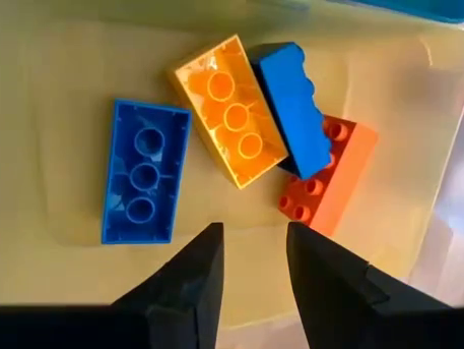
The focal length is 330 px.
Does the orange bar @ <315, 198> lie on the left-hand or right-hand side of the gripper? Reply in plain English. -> Right, judging by the image.
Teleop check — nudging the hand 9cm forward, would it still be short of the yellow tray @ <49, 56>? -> no
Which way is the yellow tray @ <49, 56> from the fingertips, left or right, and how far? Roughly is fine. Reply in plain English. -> About 9cm to the left, I think.
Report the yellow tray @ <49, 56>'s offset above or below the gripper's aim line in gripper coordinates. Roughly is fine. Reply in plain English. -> Shift 6cm up.
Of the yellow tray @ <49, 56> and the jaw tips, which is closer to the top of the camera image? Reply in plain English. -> The yellow tray @ <49, 56> is nearer the top of the camera image than the jaw tips.
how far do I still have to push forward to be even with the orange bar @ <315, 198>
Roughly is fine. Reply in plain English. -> 7cm more.
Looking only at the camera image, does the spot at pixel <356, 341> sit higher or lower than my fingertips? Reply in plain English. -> The spot at pixel <356, 341> is lower in the camera image.
